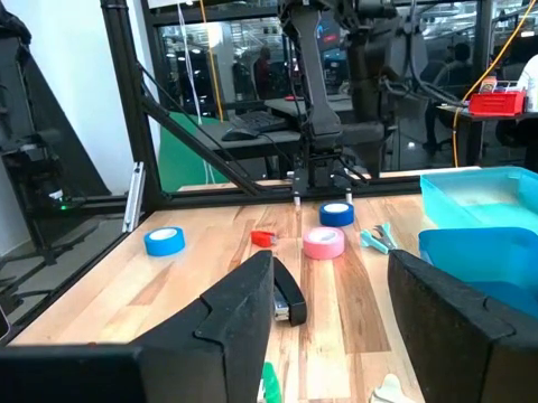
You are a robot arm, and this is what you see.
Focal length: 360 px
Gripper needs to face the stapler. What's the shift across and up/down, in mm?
left: 26 mm, down: 177 mm

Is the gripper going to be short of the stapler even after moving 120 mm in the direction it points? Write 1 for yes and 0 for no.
1

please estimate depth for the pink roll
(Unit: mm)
518 mm

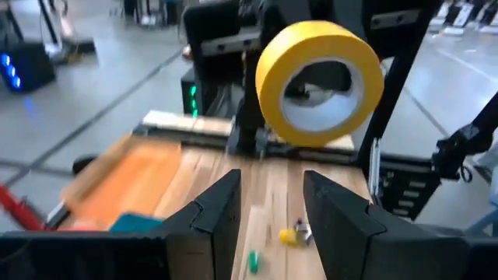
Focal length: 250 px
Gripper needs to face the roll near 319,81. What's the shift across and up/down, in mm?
right: 33 mm, up: 37 mm

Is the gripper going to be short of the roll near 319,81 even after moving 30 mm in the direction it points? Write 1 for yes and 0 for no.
1

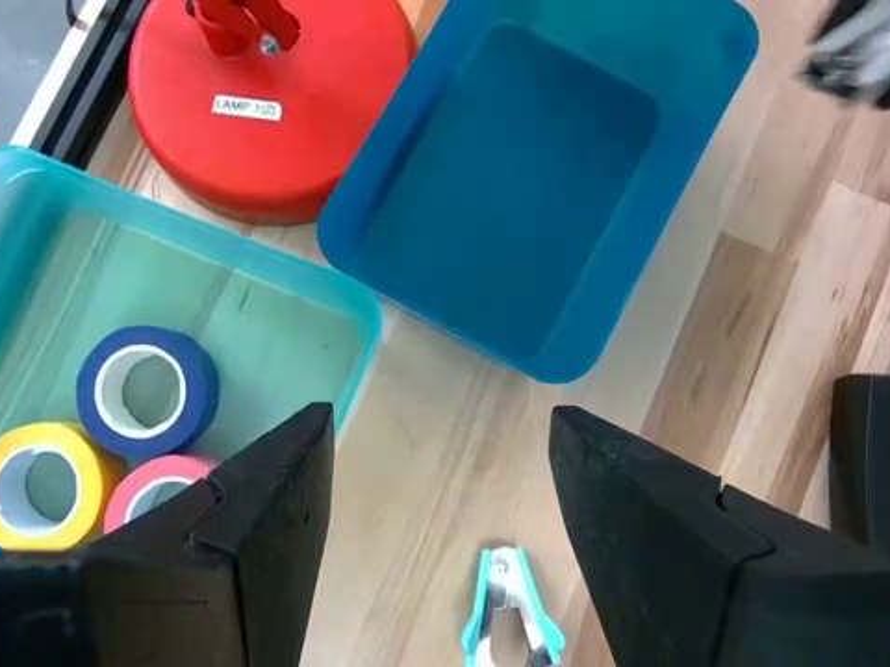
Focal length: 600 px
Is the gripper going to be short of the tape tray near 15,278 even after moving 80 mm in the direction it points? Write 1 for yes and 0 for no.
1

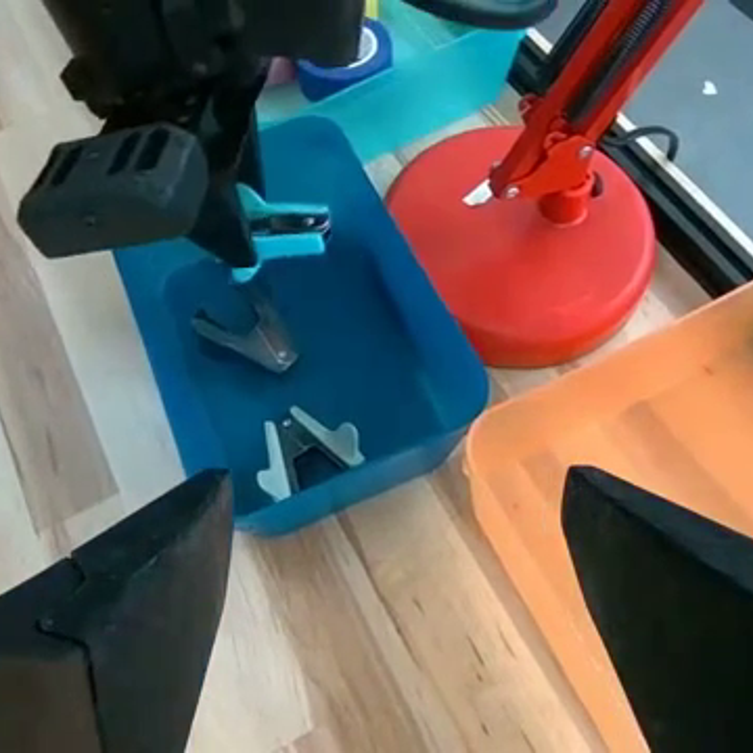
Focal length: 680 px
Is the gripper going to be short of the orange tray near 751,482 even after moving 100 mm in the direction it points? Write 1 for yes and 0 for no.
1

